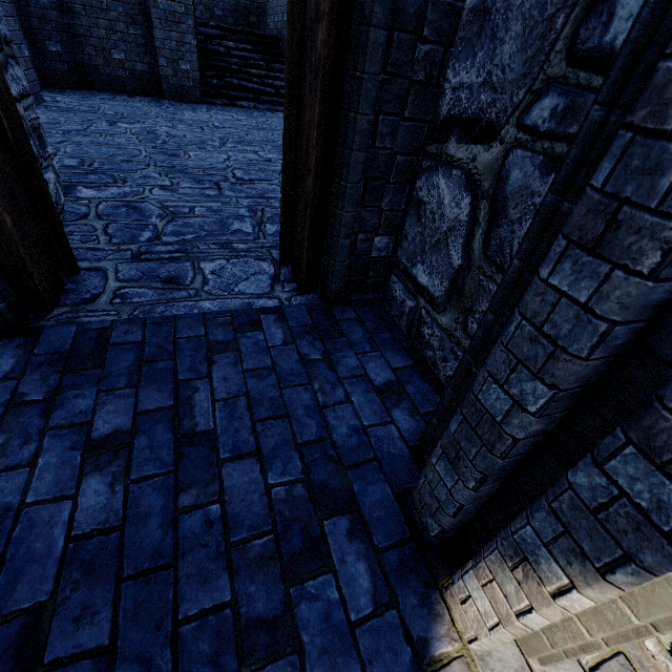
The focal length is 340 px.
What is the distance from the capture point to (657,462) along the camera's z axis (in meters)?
0.60

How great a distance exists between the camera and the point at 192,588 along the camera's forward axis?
1207 mm

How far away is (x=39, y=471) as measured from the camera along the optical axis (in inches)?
56.7

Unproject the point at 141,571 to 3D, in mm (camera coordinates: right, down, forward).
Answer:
(-710, 859, 1225)

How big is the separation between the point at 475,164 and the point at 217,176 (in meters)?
4.15

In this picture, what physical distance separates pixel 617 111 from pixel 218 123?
9085mm

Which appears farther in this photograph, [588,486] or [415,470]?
[415,470]

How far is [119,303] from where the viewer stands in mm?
2359

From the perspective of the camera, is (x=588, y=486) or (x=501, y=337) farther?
(x=501, y=337)

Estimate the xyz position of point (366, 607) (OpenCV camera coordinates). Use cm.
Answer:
(11, 100, 123)

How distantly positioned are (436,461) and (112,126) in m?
8.03

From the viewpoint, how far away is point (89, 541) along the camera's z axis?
50.1 inches

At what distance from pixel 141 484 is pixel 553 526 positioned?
1.53m

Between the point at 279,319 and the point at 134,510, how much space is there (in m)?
1.44

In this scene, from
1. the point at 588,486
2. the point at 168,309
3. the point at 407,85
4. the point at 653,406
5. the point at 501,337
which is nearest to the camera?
the point at 653,406

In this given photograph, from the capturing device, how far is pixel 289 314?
2.54 m

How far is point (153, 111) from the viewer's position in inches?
310

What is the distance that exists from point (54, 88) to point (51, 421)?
1095 cm

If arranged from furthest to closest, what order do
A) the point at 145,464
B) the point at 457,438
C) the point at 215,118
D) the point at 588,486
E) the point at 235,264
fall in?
the point at 215,118 → the point at 235,264 → the point at 145,464 → the point at 457,438 → the point at 588,486

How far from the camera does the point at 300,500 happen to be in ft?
4.91

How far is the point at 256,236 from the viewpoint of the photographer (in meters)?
3.49

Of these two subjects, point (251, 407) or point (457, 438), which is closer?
point (457, 438)

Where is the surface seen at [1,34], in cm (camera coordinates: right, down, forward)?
(-240, -217, 241)
